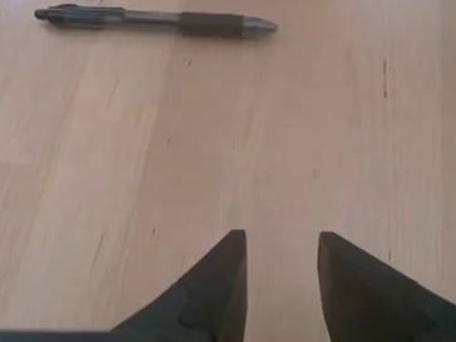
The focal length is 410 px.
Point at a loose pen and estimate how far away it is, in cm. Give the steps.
Position in the image: (154, 19)
Opposite edges: (34, 13), (276, 28)
Apparent size = sqrt((276 - 34)**2 + (28 - 13)**2) = 242 px
Actual size ~ 14.2 cm
Depth = focal length * actual size / apparent size = 410 * 14.2 / 242 = 24.1 cm
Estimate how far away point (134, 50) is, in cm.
22.6
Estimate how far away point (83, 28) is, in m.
0.236
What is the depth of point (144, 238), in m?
0.187
